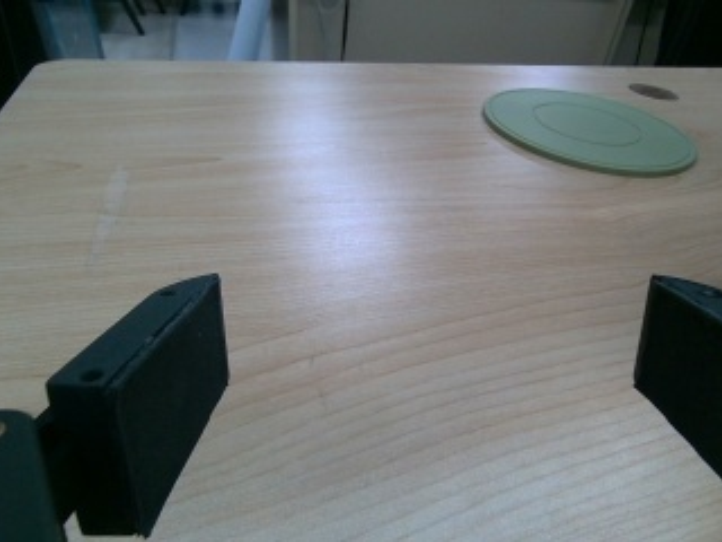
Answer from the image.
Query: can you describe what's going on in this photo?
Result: a light wood-grain table fills most of the view, with a flat green disc lying toward the back right. two black gripper fingers stick in from the left and right edges, with nothing between them. there's a soft patch of light reflecting off the tabletop, and a bit of the room shows at the top.
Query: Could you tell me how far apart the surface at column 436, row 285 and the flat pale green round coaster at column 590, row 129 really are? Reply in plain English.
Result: Close to 233mm.
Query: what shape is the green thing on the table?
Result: round and flat, like a disc
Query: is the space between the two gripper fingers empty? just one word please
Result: yes
